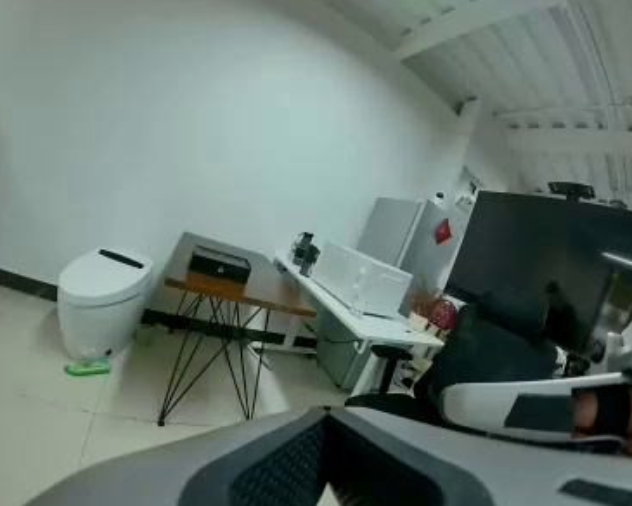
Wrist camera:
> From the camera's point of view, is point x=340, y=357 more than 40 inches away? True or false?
True
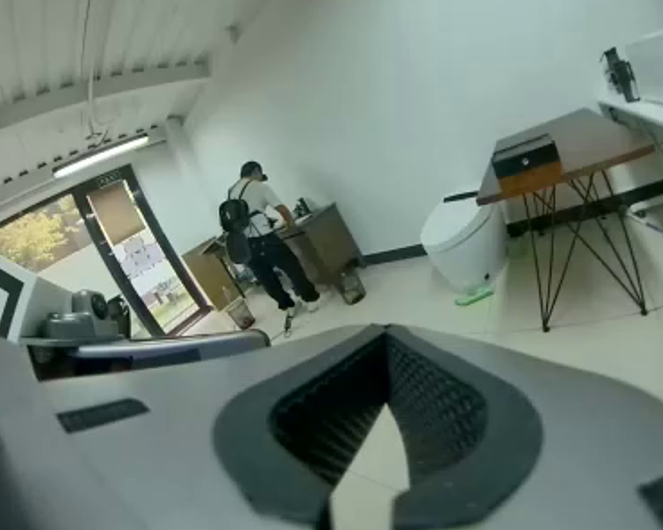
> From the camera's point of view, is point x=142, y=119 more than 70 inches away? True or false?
True
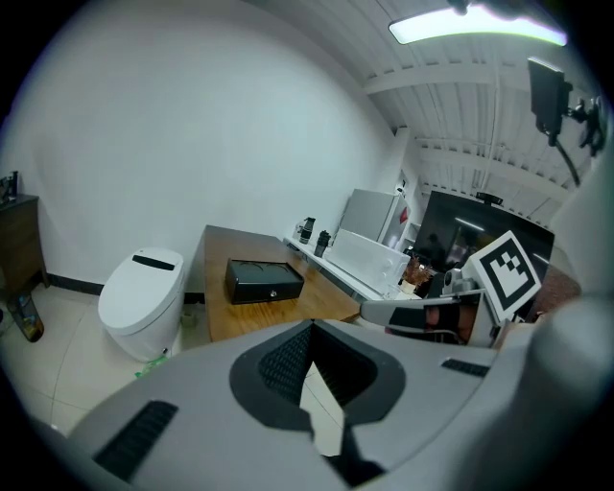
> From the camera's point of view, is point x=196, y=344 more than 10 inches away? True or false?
True
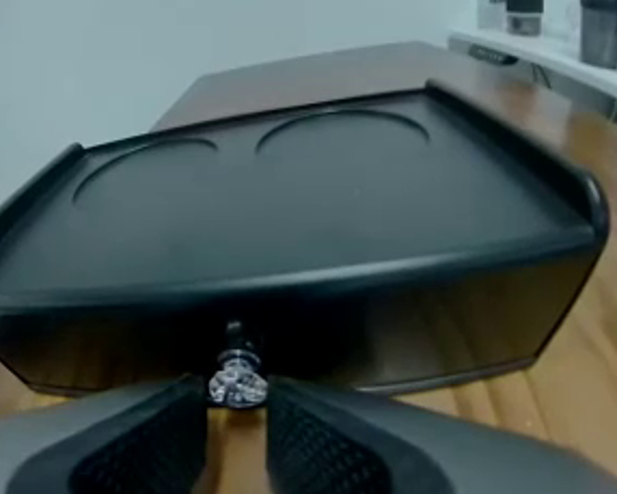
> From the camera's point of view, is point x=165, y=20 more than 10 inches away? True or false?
True
